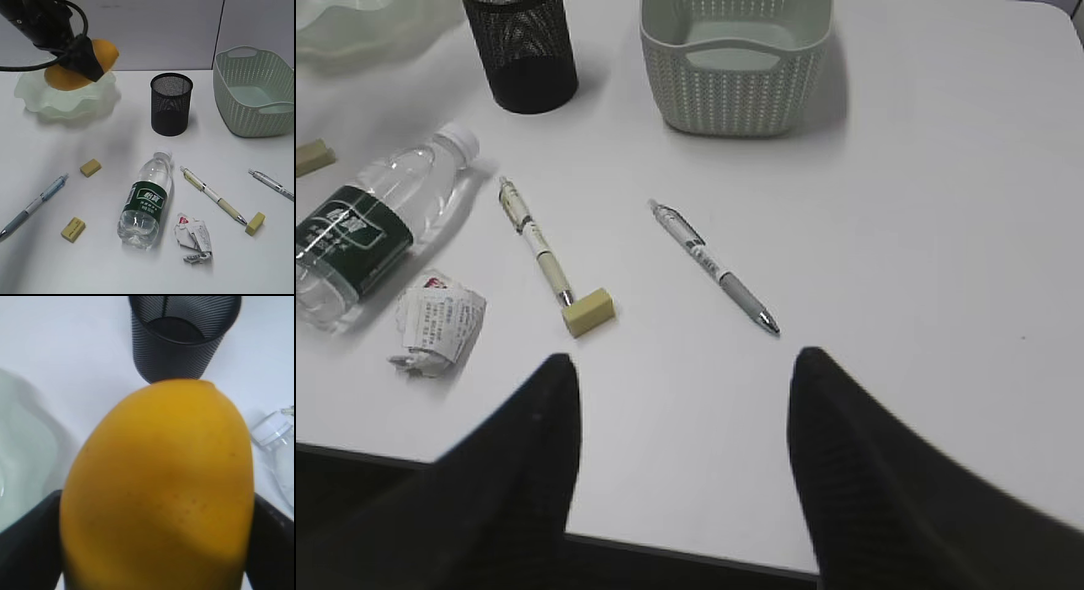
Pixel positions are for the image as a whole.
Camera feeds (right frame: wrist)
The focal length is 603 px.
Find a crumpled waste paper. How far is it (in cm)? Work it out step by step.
Location: (435, 321)
Edges: (396, 311), (473, 344)
Apparent size = sqrt((473 - 396)**2 + (344 - 311)**2) = 84 px
Actual size ~ 5.1 cm
Depth = focal length * actual size / apparent size = 603 * 5.1 / 84 = 36.6 cm
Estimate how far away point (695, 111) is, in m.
0.48
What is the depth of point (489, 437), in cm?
8.7
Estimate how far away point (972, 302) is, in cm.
40.3
